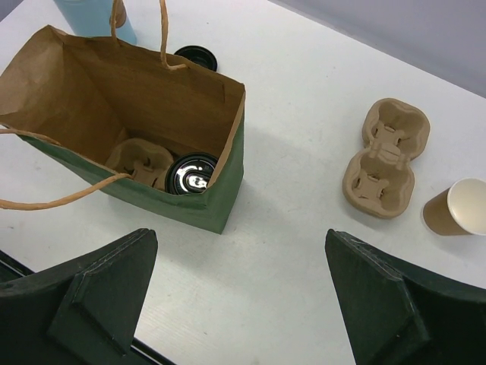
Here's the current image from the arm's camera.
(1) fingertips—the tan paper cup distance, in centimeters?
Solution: About 43.0 cm
